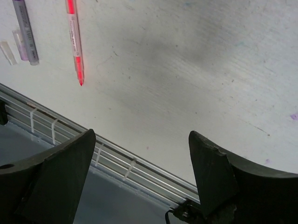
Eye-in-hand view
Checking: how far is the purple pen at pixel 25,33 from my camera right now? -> The camera sees the purple pen at pixel 25,33 at a depth of 23.1 centimeters.
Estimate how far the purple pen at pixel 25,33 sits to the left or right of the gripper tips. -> To line the gripper up with the purple pen at pixel 25,33, it needs to move 15.2 centimeters to the left.
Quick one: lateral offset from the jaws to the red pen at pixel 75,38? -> Centering the tool tip on the red pen at pixel 75,38 calls for a sideways translation of 8.3 centimeters to the left.
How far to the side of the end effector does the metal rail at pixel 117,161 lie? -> Laterally, the metal rail at pixel 117,161 lies away from the gripper tips by 5.6 centimeters to the left.
